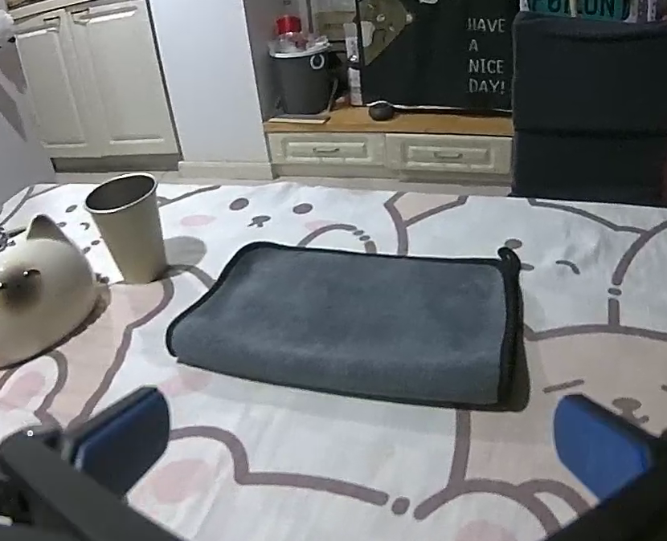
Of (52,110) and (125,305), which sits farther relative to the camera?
(52,110)

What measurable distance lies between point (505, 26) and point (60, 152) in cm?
229.0

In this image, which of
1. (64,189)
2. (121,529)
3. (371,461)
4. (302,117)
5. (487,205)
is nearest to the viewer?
(121,529)

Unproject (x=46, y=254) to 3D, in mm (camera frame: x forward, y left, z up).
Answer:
(565, 296, 15)

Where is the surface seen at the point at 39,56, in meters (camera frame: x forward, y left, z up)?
(2.557, 1.458, 1.042)

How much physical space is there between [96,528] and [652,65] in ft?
4.350

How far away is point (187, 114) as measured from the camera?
2.514 meters

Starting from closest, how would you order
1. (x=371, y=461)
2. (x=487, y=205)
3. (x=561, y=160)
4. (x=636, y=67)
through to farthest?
1. (x=371, y=461)
2. (x=487, y=205)
3. (x=636, y=67)
4. (x=561, y=160)

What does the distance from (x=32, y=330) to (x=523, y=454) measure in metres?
0.478

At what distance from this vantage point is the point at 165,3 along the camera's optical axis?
7.281ft

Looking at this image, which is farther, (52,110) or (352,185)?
(52,110)

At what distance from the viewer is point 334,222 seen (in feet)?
2.337

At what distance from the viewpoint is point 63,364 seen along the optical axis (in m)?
0.557

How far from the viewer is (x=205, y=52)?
7.573 ft

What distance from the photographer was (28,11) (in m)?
2.420

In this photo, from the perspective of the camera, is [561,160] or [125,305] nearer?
[125,305]

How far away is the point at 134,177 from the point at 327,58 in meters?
1.872

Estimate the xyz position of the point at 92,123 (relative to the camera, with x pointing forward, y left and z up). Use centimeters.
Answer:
(273.8, 120.5, 72.5)

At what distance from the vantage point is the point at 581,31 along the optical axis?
1.091 m

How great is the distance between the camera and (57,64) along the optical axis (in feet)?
8.419

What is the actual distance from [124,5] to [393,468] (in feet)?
8.063

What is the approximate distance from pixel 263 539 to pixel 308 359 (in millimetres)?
162

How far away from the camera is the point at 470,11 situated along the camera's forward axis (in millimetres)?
1997
